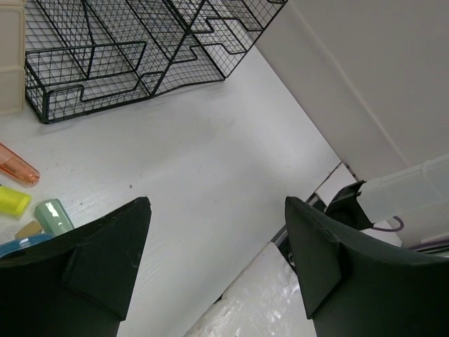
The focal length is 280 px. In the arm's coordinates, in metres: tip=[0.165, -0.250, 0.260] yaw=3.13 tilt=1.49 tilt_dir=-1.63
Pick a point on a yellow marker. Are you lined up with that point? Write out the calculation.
Yellow marker: at (12, 201)
Where the gripper would land, going straight down: (111, 283)
Offset right in the image ≈ -0.124 m
Offset up in the image ≈ 0.070 m
Image right, in the arm's axes = (cos(yaw), sin(yaw)) = (cos(3.13), sin(3.13)) = (-1.000, 0.012)
Image up, in the arm's axes = (-sin(yaw), cos(yaw)) = (-0.012, -1.000)
Move = offset right × image right + offset up × image up = -0.124 × (-1.000, 0.012) + 0.070 × (-0.012, -1.000) = (0.123, -0.071) m
Goal = tip + move = (0.165, -0.250) + (0.123, -0.071) = (0.288, -0.321) m
Distance to move = √(0.123² + (-0.071)²) = 0.142 m
Lined up (within 0.02 m)? 0.142 ≥ 0.02, so no
